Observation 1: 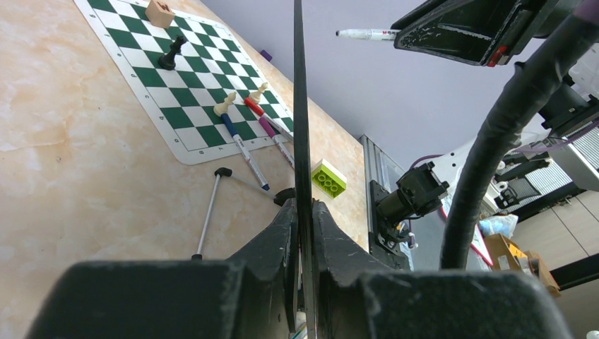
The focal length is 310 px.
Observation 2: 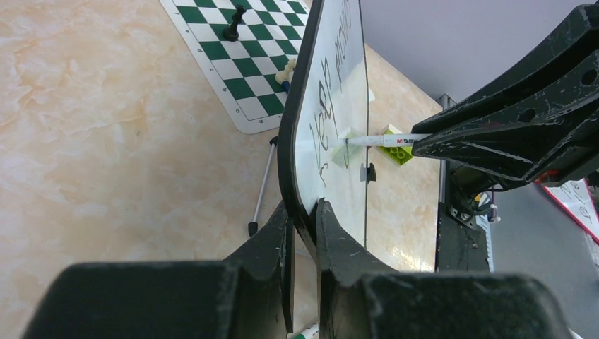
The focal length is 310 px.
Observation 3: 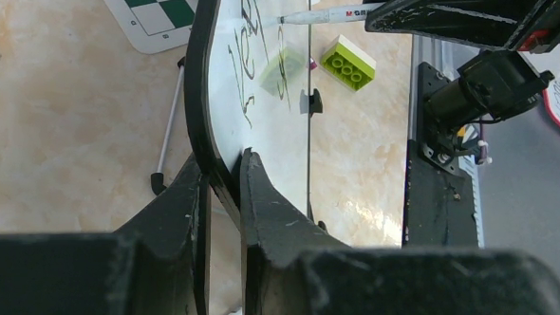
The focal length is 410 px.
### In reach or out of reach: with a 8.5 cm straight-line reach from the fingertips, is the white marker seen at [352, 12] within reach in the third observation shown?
no

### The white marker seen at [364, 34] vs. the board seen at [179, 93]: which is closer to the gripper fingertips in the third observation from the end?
white marker

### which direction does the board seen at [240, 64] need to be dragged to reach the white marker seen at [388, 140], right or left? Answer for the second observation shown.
right

